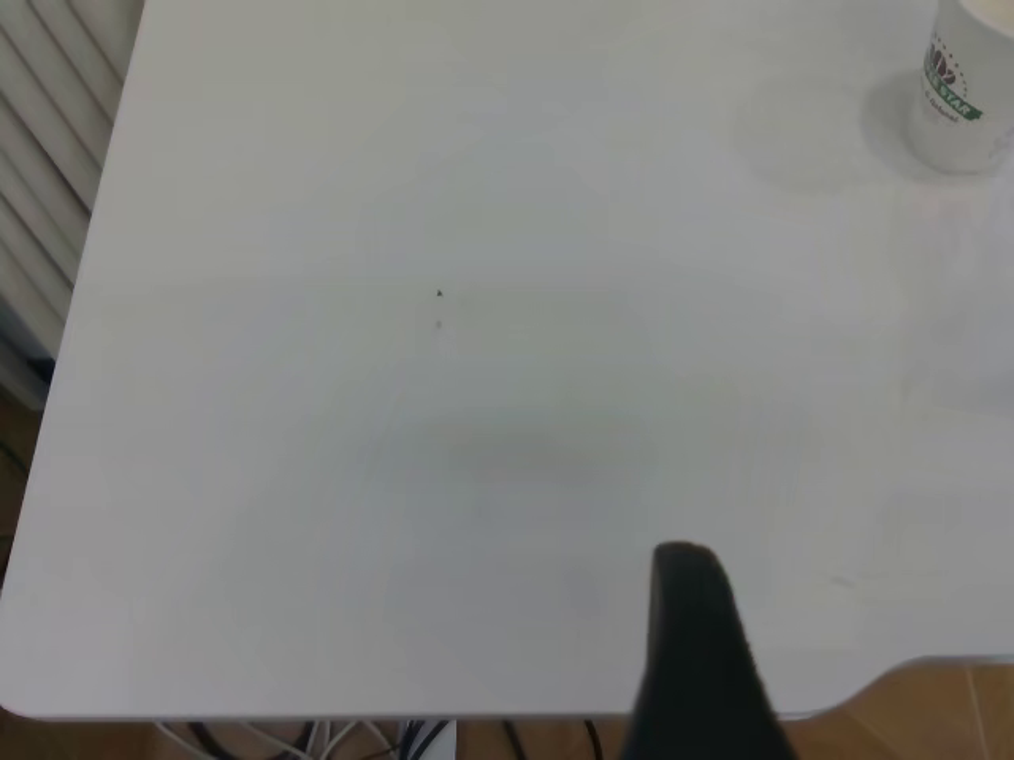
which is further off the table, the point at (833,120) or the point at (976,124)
The point at (976,124).

